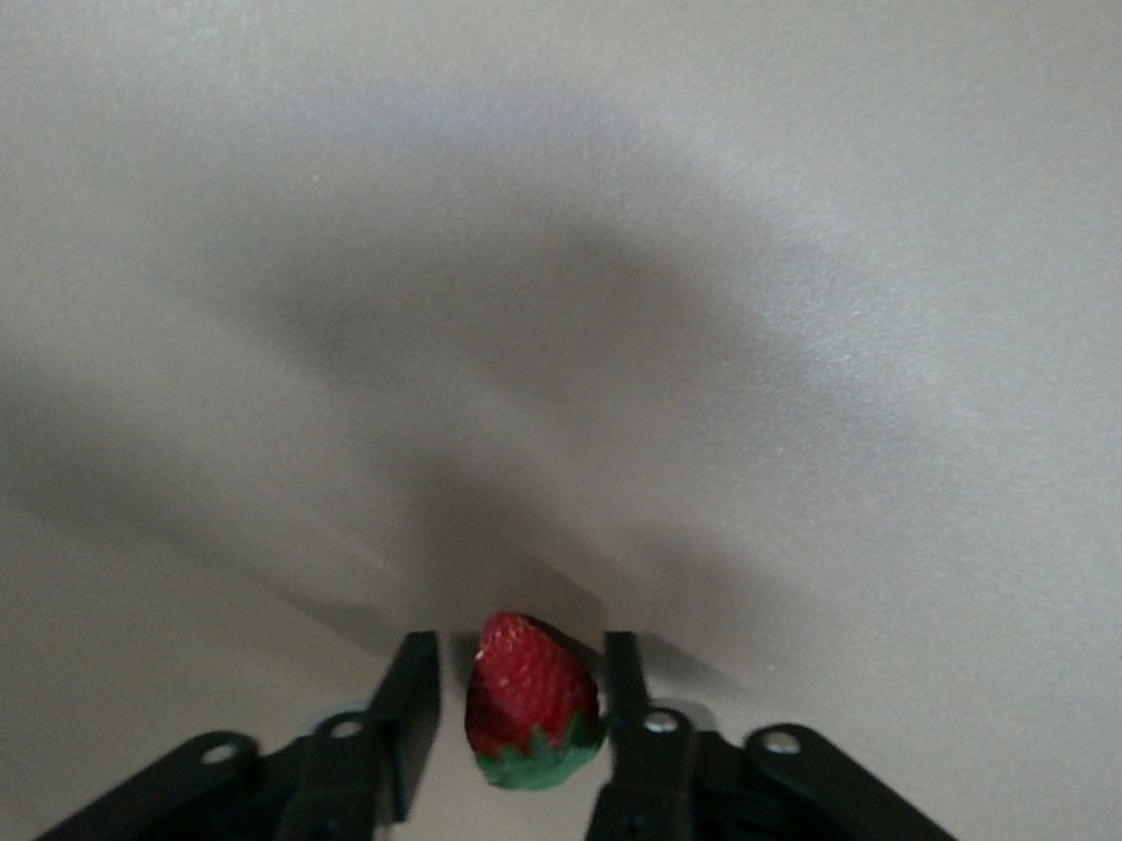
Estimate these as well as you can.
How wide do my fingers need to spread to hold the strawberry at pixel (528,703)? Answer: About 2.8 centimetres across.
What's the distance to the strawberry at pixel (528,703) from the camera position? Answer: Approximately 13.7 centimetres.
